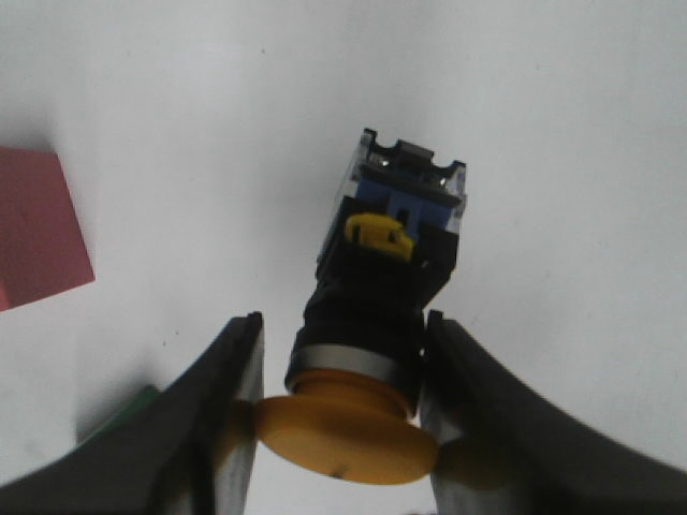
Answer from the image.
The yellow cap at 346,438 and the surface at 442,48 differ in depth, and the closer of them is the yellow cap at 346,438.
The camera is separated from the surface at 223,336 by 11.1 cm.
Of the surface at 430,432 and the surface at 544,328, the camera is farther from the surface at 544,328.
The Euclidean distance from the surface at 544,328 to the yellow cap at 346,438 measures 16.1 cm.
The photo places the surface at 280,381 at a depth of 24.0 cm.
Of the surface at 287,452 and the surface at 367,79, the one nearer the lens is the surface at 287,452.
